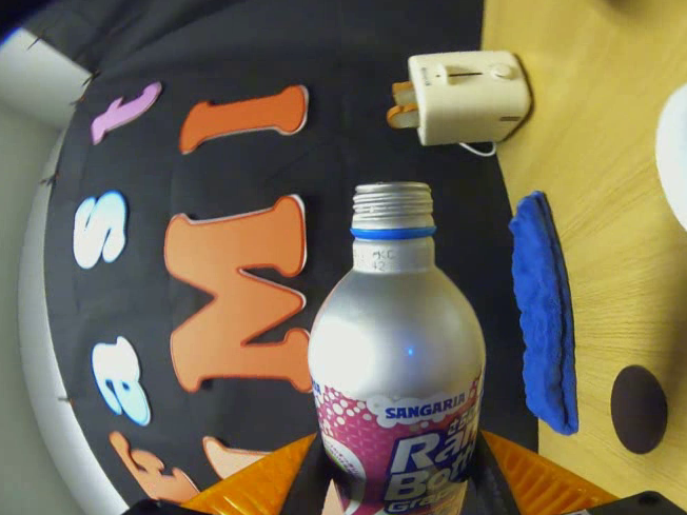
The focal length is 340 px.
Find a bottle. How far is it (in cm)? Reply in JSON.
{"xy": [394, 342], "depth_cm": 9.3}
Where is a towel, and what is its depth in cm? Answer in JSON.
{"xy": [540, 260], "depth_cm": 40.8}
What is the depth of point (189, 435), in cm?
50.3
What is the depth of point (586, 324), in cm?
33.6
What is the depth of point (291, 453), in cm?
11.5
